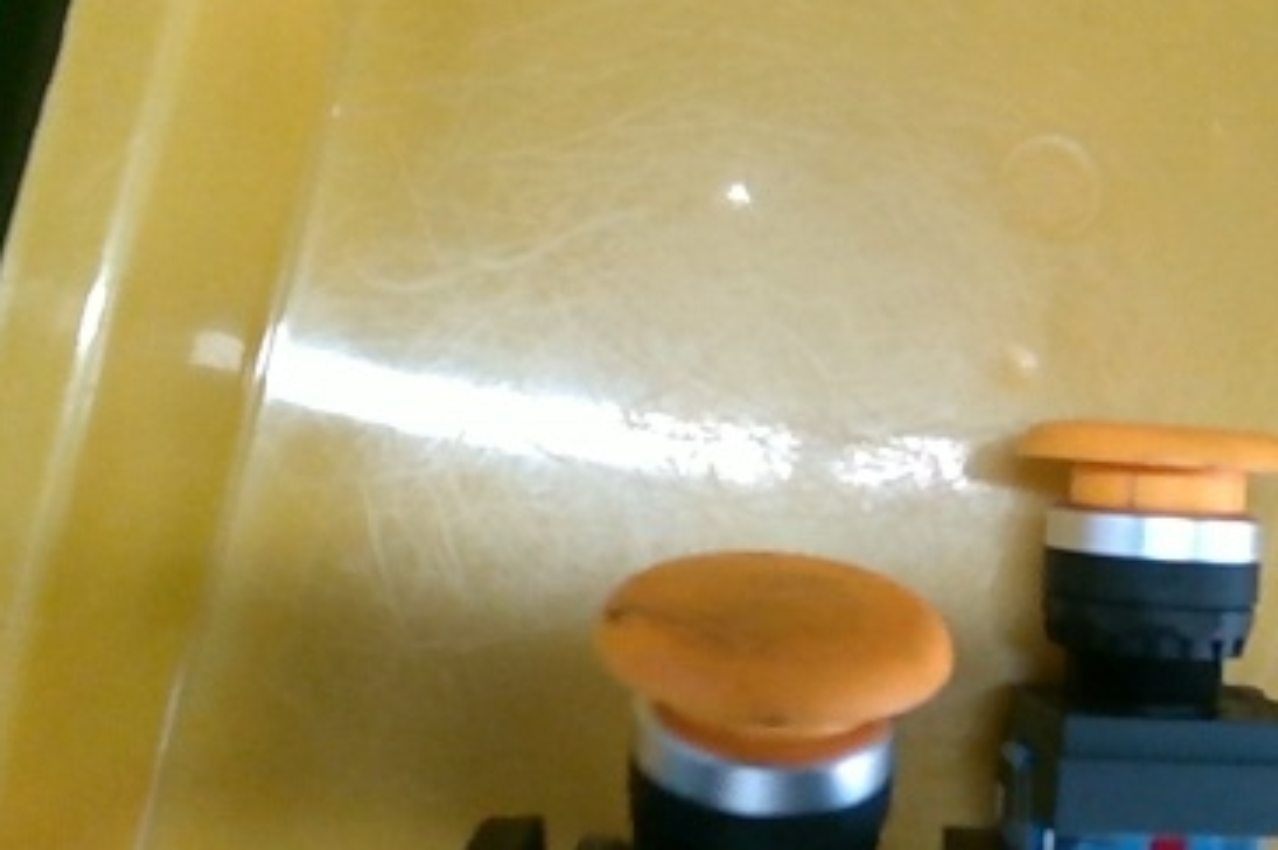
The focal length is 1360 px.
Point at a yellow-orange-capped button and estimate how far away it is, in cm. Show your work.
Location: (779, 659)
Opposite edges: (603, 659), (950, 659)
Span in the image = 950 - 603 = 347 px
True span ≈ 3.8 cm
Depth = focal length · true span / span in the image = 1360 · 3.8 / 347 = 14.9 cm
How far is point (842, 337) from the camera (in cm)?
20.3
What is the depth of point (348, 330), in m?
0.19
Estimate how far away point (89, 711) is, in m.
0.17
